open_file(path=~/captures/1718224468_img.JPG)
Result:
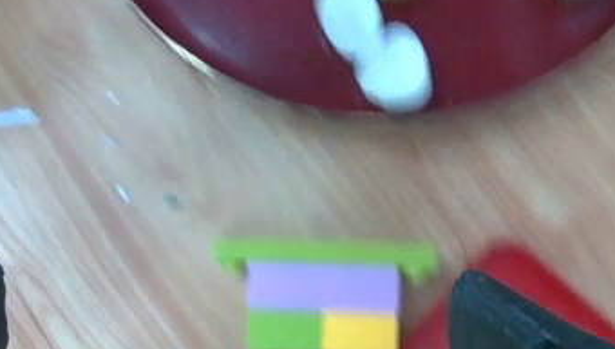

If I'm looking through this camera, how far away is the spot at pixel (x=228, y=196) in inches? 14.5 inches
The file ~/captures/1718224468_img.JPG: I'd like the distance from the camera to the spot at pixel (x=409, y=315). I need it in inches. 14.2 inches
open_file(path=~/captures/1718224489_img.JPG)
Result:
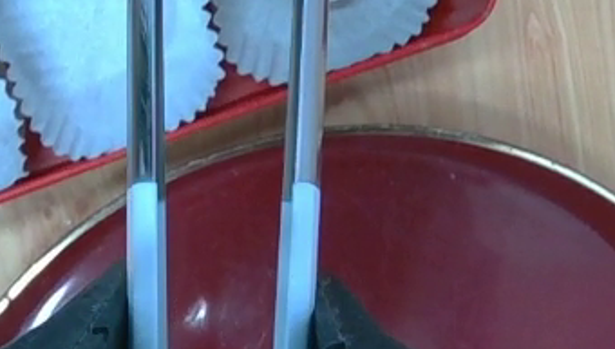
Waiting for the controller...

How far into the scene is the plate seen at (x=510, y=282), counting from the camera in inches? 11.0 inches
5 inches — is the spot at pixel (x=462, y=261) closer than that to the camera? no
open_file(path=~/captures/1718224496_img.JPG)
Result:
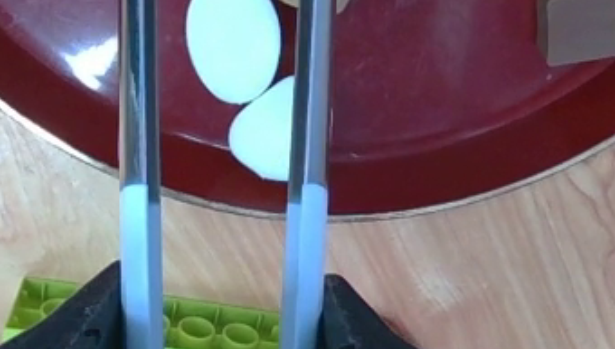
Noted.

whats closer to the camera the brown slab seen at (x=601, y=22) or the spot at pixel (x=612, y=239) the brown slab seen at (x=601, y=22)
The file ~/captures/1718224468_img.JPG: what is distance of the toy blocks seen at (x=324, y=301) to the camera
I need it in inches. 13.0 inches
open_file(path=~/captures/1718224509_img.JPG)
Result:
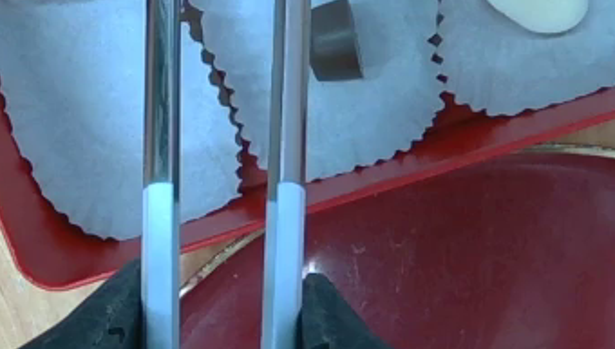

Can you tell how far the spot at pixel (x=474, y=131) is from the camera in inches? 9.4 inches
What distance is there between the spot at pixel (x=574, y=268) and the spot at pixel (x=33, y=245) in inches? 6.9 inches
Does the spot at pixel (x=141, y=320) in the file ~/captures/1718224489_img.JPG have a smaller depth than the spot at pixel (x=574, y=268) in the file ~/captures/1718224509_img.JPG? yes
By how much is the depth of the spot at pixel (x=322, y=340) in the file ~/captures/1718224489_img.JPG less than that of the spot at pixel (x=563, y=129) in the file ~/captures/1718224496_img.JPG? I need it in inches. 5.8 inches
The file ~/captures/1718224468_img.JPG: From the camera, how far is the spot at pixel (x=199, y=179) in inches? 14.5 inches
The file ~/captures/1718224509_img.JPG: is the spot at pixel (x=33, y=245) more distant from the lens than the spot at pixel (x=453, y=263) no
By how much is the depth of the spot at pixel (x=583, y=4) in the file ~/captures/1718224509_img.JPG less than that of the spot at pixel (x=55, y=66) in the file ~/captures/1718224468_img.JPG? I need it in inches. 5.6 inches
